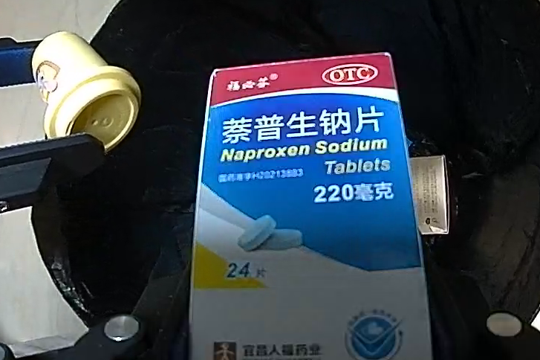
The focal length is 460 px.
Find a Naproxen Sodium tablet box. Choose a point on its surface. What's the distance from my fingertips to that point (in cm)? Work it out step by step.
Where the fingertips would meet: at (319, 259), depth ≈ 12.9 cm
Naproxen Sodium tablet box: at (309, 217), depth ≈ 7.7 cm
Ahead = object depth − fingertip depth = 7.7 − 12.9 = -5.2 cm
Right of the fingertips ≈ -0.2 cm
Down from the fingertips ≈ -2.2 cm
Distance = √(ahead² + right² + down²) = √((-5.2)² + (-0.2)² + (-2.2)²) = 5.6 cm
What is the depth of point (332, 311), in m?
0.071
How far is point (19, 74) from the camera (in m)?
0.131
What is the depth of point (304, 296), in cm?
7.2
